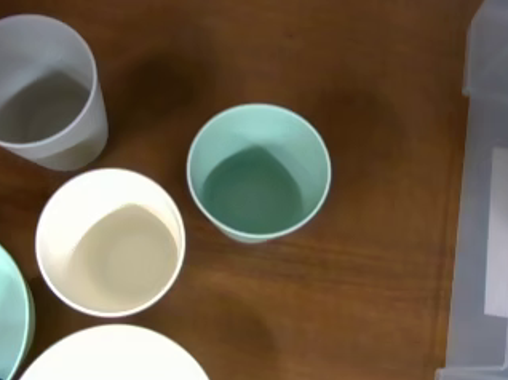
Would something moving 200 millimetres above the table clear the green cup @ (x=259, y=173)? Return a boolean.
True

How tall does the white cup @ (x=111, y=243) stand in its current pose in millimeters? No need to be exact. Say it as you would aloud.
Seventy-nine millimetres.

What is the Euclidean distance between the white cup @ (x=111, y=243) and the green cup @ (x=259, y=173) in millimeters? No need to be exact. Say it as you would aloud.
One hundred twelve millimetres.

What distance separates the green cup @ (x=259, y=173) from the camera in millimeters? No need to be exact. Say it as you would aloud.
Three hundred sixty-seven millimetres.

